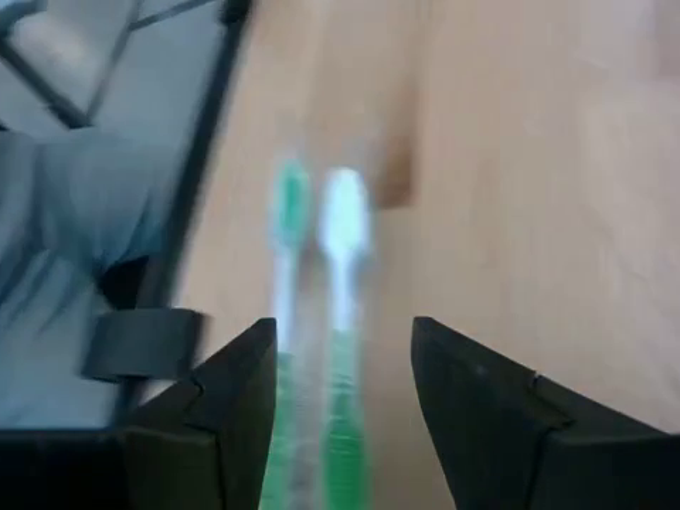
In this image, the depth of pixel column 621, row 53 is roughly 141 mm.
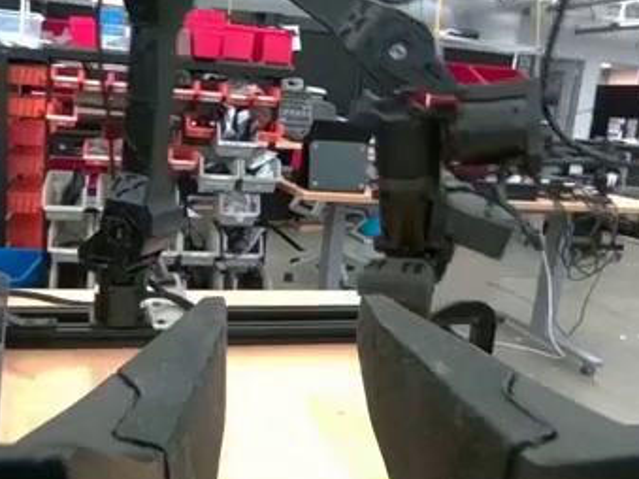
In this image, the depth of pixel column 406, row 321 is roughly 95 mm.
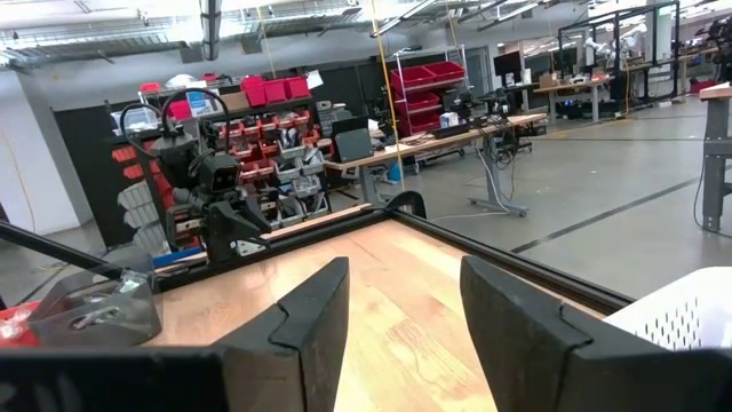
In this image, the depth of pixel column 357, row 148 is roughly 2309 mm.
